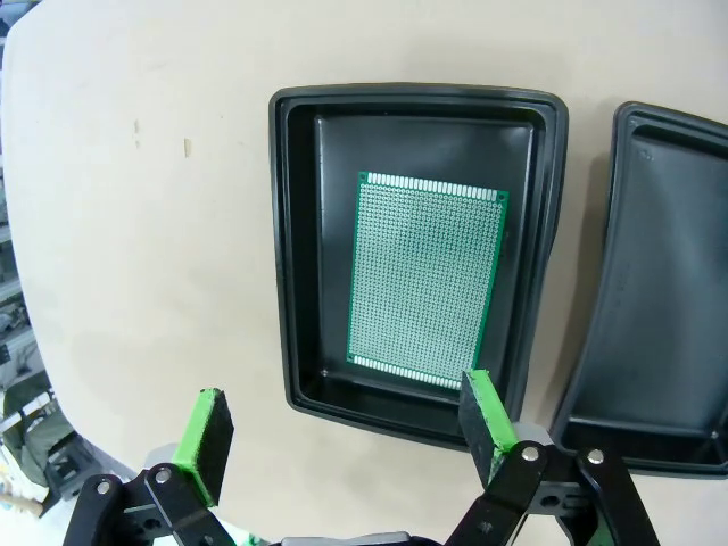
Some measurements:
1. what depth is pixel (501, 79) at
17.5 cm
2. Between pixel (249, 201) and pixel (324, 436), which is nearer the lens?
pixel (249, 201)
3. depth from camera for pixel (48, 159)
31.6 cm
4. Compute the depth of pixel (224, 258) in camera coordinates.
26.9 cm
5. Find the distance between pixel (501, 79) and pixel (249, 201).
16.3 cm
